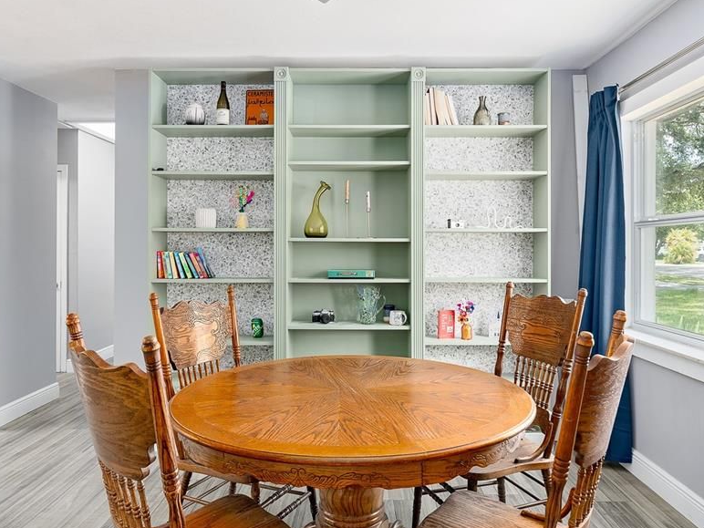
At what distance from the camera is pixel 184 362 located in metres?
2.17

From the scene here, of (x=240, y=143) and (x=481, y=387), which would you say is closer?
(x=481, y=387)

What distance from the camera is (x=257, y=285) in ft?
11.8

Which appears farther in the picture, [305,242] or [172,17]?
[305,242]

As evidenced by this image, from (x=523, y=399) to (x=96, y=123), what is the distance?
5151 mm

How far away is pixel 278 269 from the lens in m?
3.28

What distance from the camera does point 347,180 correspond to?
357 centimetres

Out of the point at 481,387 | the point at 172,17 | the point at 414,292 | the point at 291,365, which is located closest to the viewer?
the point at 481,387

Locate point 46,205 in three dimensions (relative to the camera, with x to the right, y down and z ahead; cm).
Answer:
(-263, -50, 417)

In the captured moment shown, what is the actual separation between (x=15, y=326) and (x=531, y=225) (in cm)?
404

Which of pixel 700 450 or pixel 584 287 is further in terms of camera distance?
pixel 584 287

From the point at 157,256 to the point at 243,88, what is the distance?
54.6 inches

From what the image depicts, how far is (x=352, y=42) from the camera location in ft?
9.95

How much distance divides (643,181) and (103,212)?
216 inches

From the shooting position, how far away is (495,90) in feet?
11.9

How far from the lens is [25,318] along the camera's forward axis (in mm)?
3908

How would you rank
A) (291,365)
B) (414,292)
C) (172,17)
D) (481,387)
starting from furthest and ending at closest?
(414,292) → (172,17) → (291,365) → (481,387)

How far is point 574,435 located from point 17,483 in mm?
2982

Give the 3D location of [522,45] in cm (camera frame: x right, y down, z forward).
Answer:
(108, -139, 311)

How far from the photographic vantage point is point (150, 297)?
2.10 metres

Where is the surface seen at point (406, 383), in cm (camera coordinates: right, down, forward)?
(20, 44, 182)

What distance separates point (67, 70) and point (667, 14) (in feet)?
12.5

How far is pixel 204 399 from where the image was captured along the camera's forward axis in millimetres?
1605
